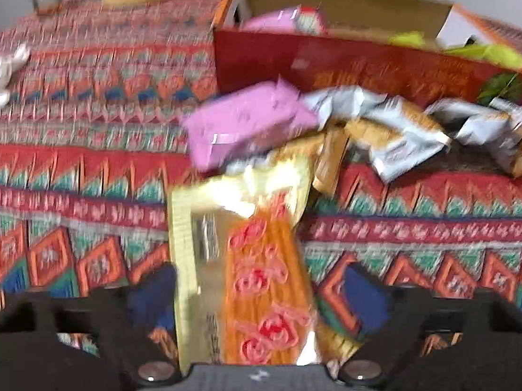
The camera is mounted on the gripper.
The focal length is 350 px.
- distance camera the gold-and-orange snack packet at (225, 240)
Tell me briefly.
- The depth is 18.4 cm.
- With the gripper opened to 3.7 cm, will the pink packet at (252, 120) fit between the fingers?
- No.
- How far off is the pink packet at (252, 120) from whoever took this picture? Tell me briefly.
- The depth is 24.3 cm.
